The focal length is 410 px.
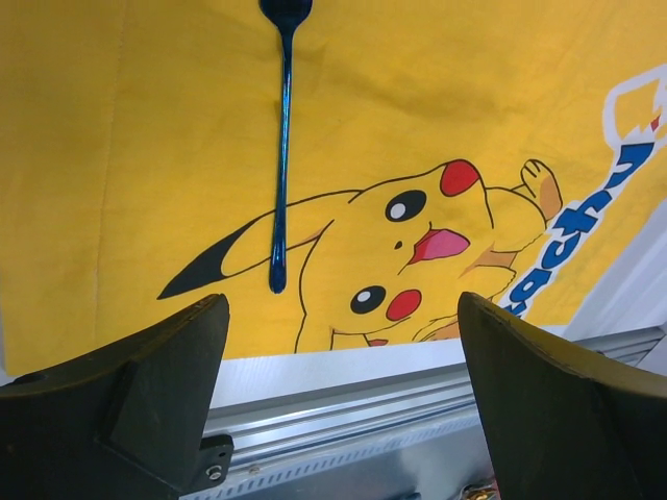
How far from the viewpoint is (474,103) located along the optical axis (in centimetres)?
24.6

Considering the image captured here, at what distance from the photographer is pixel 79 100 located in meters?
0.162

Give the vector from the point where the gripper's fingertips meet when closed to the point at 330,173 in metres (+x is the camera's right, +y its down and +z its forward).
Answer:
(-0.006, -0.063, 0.084)

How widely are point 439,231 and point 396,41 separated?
0.465 feet

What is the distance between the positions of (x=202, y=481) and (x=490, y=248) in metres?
0.332

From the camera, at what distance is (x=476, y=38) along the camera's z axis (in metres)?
0.220

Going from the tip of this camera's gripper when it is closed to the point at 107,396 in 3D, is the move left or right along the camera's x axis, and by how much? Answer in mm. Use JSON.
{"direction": "left", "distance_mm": 44}

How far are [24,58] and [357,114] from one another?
0.144 metres

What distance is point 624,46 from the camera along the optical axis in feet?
0.880

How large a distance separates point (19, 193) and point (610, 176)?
0.420m

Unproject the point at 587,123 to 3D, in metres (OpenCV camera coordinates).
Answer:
(0.185, -0.095, 0.300)

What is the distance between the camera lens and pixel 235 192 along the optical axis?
216 mm

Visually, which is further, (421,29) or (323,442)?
(323,442)

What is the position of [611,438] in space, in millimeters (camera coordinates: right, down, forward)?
(43, 29, 63)

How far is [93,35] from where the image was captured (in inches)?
5.99

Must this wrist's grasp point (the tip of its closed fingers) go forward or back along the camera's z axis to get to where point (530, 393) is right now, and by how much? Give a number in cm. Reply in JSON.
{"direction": "back", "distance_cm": 5.9}

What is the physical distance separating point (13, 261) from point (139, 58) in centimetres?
11.4

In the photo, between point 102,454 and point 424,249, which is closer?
point 102,454

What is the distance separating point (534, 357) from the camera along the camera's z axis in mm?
88

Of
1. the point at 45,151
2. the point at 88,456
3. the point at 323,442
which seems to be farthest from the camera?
the point at 323,442

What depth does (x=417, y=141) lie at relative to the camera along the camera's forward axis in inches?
9.61

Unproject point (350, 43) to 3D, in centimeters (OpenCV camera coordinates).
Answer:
(0.6, -9.9, 19.4)

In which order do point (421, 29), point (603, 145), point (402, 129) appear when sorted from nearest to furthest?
point (421, 29) < point (402, 129) < point (603, 145)

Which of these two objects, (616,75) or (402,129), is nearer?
(402,129)

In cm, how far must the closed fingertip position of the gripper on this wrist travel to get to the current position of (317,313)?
15.7

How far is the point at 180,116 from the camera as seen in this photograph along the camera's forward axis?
18.2 cm

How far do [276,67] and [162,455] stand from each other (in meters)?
0.162
